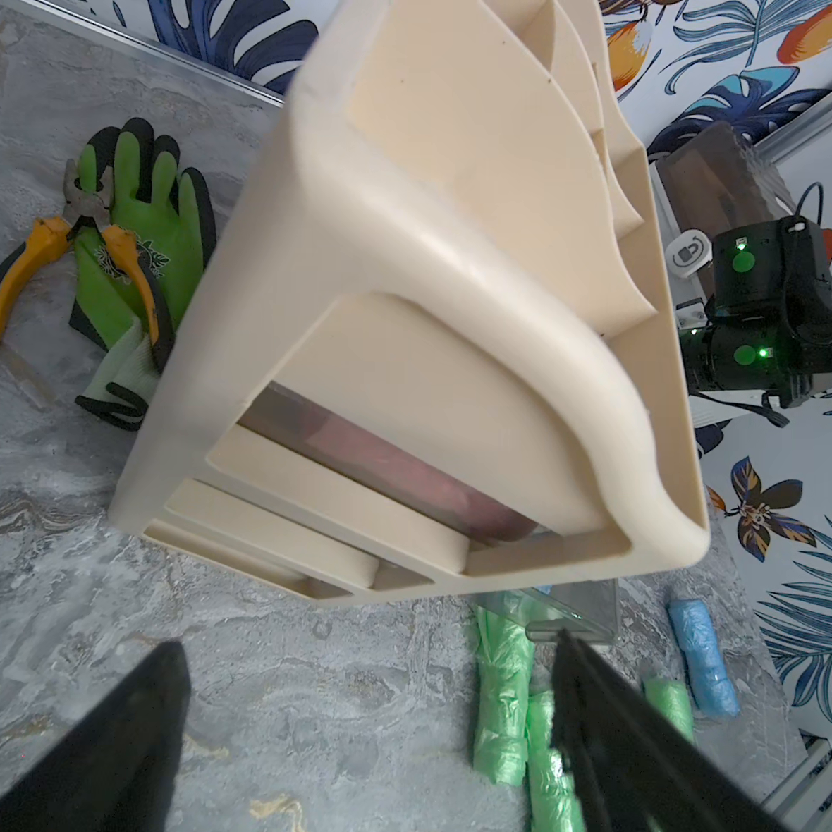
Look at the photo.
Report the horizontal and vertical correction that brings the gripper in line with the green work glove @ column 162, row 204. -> 16.1 centimetres to the left and 5.0 centimetres up
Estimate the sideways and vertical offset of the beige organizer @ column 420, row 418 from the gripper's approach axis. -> 1.2 centimetres to the right and 2.9 centimetres up
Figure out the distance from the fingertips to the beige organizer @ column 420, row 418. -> approximately 5.5 centimetres
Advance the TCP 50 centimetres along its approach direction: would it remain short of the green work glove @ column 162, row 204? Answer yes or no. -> no
